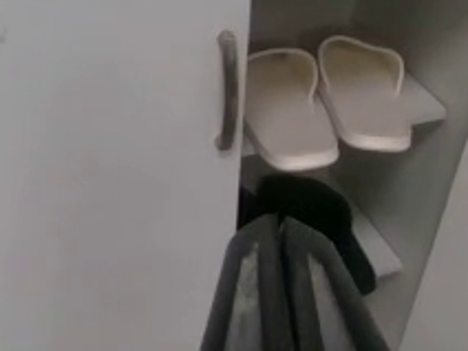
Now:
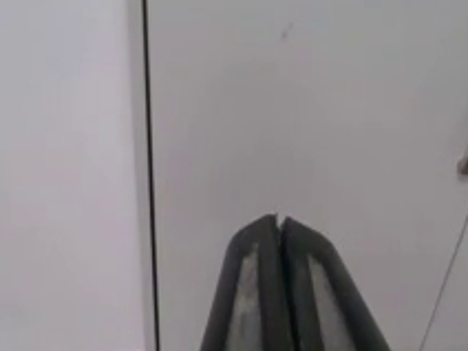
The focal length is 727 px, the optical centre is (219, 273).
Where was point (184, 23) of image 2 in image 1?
out of view
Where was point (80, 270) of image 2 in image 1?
out of view
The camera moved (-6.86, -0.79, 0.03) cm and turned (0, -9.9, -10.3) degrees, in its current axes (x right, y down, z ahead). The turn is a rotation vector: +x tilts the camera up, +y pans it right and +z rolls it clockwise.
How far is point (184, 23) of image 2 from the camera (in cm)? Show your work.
Match in image 1: out of view, so can't triangulate
Depth by eye ≈ 43.0 cm
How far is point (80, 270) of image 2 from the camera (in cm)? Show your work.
Match in image 1: out of view, so can't triangulate
Depth by eye ≈ 96.9 cm
